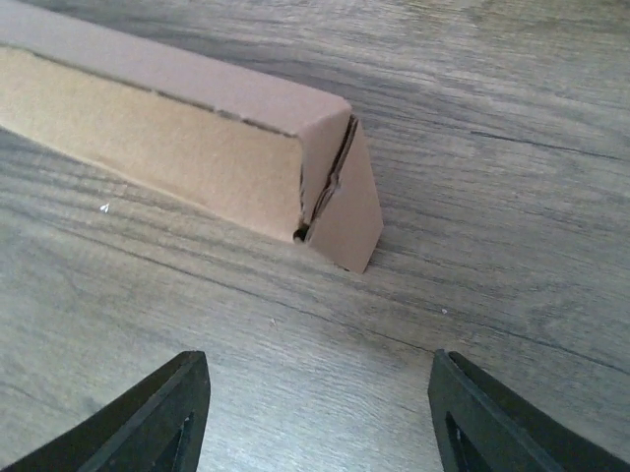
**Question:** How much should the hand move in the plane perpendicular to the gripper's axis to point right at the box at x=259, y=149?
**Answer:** Left: 1.1 cm, up: 5.7 cm.

